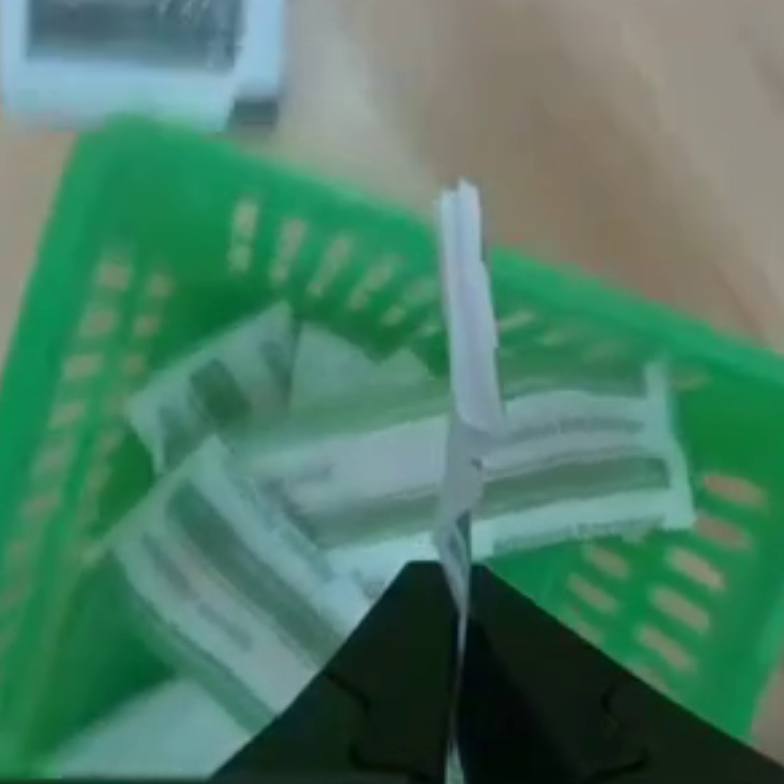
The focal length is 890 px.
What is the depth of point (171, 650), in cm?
14.4
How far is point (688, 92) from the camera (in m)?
0.168
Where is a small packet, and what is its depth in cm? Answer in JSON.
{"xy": [222, 386], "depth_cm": 14.7}
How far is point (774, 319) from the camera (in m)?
0.177
